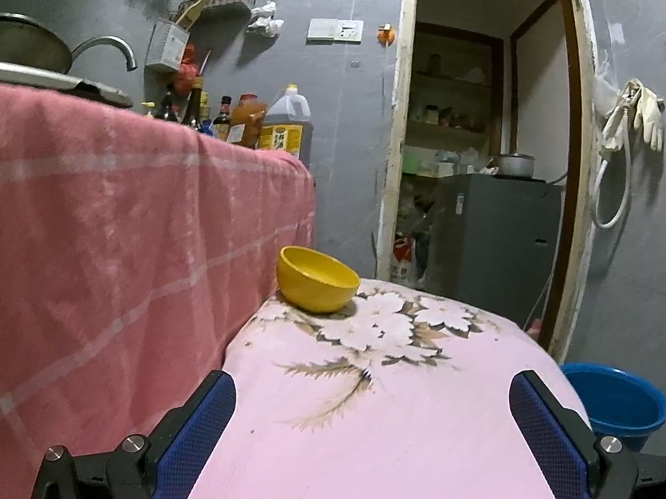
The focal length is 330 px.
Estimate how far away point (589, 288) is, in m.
1.004
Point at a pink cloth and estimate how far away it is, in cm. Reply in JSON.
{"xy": [111, 244], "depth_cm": 15.3}
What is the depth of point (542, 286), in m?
1.396
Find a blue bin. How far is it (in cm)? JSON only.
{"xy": [626, 408], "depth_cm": 49.6}
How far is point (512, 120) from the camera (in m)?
1.871
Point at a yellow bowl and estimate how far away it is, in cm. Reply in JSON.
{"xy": [315, 283], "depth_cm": 45.8}
